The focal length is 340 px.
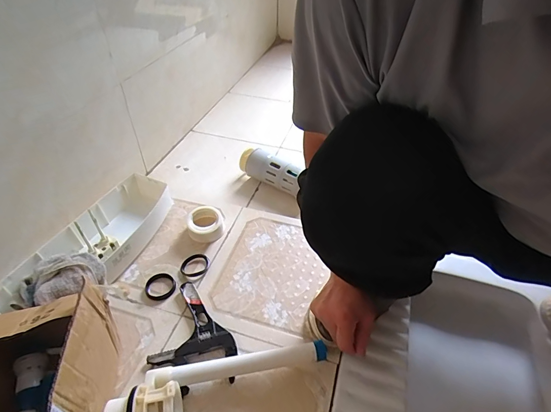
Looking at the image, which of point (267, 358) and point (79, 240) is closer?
point (267, 358)

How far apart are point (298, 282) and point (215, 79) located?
853 millimetres

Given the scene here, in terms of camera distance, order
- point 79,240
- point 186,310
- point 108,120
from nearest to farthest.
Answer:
point 186,310, point 79,240, point 108,120

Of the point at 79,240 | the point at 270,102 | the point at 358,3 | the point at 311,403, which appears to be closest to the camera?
the point at 358,3

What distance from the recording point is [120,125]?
0.828 m

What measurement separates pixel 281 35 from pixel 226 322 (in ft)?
5.199

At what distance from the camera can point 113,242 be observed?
2.251ft

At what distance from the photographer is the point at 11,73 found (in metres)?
0.615

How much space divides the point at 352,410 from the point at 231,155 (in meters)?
0.734

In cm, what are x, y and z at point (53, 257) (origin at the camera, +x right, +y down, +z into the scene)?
(-39.7, 9.3, 61.6)

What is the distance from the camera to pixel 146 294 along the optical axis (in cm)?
63.2

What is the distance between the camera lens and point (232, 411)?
49.7cm

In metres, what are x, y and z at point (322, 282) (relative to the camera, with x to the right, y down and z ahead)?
(0.090, 0.149, 0.668)

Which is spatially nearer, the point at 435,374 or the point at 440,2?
the point at 440,2

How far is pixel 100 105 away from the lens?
0.734m

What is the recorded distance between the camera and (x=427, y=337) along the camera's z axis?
0.701 meters

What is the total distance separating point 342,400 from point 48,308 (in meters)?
0.439

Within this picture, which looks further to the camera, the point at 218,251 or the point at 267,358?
the point at 218,251

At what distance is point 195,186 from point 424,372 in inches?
26.42

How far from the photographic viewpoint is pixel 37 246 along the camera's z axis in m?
0.631

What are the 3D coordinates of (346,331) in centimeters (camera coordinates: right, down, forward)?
(10.6, 18.7, 51.2)

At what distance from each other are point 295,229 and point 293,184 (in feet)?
0.444

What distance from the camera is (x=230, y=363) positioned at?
1.705 feet
